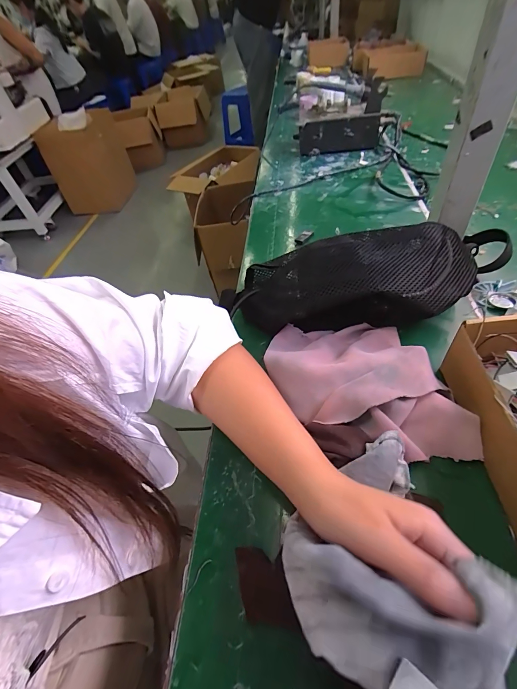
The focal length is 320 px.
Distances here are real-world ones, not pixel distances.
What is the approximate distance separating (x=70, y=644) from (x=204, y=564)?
14.7 cm

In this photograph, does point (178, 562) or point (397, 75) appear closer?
point (178, 562)

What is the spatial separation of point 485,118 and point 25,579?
1.728 feet

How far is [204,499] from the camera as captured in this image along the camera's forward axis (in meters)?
0.28

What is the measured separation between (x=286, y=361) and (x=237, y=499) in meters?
0.14

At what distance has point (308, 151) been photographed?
772 millimetres

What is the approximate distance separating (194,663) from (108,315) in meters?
0.25

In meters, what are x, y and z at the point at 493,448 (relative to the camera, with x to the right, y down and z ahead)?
(0.176, 0.079, 0.230)

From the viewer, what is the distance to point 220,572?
240 millimetres

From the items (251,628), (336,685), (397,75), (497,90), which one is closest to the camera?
(336,685)

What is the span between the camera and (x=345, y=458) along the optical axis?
0.25 metres

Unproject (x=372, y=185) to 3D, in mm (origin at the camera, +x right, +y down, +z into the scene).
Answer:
(225, -310, 632)

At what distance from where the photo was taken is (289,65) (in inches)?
65.24

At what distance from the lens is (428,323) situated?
0.37 meters

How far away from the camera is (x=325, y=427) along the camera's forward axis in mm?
274

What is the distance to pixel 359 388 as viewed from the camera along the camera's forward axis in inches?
10.87

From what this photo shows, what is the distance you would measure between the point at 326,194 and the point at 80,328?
0.56 metres

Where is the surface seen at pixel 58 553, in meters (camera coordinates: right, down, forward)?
(-0.116, 0.123, 0.187)

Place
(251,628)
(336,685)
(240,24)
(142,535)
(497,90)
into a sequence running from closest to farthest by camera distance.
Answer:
(336,685), (251,628), (142,535), (497,90), (240,24)

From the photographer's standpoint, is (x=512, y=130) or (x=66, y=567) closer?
(x=66, y=567)

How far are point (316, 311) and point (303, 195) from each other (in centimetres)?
40.2

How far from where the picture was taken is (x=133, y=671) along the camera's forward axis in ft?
0.99

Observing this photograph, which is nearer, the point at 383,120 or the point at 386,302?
the point at 386,302
